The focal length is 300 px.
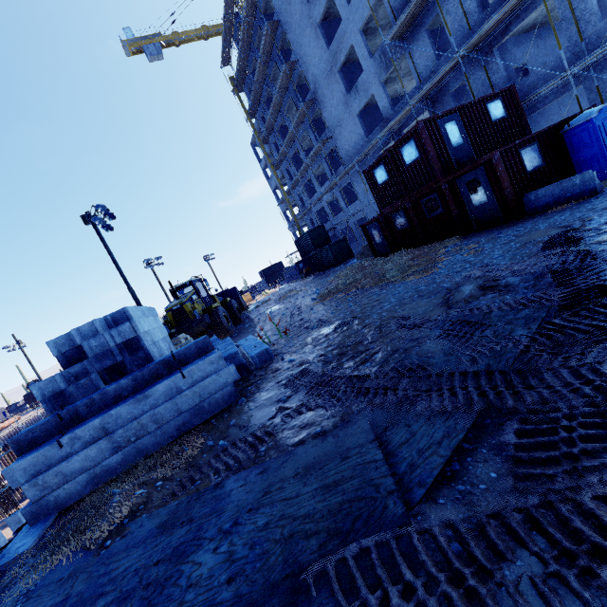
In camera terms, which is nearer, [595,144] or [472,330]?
[472,330]

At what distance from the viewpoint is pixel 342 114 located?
28.5 meters

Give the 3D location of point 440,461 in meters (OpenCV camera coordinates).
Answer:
(1.22, 1.40, 2.69)

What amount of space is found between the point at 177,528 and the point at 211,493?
1.55ft

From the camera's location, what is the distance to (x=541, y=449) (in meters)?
2.39

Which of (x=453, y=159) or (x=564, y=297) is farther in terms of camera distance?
(x=453, y=159)

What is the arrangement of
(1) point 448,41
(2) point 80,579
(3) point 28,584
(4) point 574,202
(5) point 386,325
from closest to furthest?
(2) point 80,579
(3) point 28,584
(5) point 386,325
(4) point 574,202
(1) point 448,41

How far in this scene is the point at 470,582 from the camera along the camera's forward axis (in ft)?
5.65

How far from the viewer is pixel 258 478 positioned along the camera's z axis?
357 cm

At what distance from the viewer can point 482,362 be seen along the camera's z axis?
380 centimetres

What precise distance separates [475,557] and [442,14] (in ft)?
73.9

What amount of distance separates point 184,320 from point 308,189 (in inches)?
1265

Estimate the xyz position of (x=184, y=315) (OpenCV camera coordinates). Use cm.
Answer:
(-656, 65, 1673)

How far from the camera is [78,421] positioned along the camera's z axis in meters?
6.12

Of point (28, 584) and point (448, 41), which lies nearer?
point (28, 584)

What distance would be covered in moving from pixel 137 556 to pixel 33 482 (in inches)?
142

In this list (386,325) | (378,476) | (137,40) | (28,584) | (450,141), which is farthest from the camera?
(137,40)

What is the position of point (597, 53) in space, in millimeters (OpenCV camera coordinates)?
(11416, -9688, 11766)

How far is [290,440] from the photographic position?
162 inches

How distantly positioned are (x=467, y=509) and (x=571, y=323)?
291 centimetres

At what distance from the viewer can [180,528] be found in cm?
334

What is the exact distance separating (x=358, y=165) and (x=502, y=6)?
16498 mm

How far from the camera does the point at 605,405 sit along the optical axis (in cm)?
251
